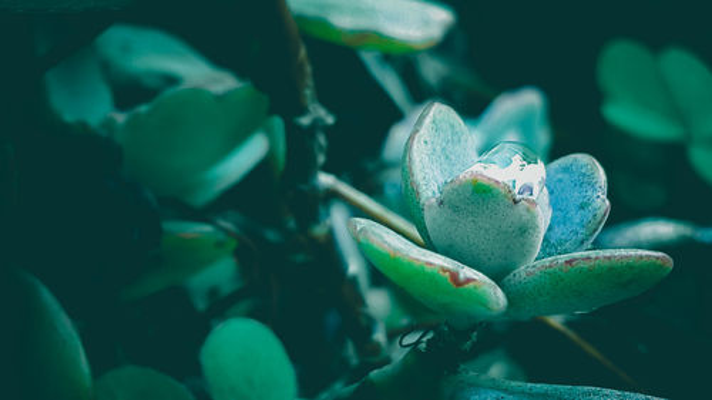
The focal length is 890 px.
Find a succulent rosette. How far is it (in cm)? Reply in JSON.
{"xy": [504, 219], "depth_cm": 12.8}
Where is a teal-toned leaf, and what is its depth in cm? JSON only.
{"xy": [581, 281], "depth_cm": 12.5}
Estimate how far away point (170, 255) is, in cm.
17.0
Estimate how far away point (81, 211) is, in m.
0.162
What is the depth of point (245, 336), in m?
0.147
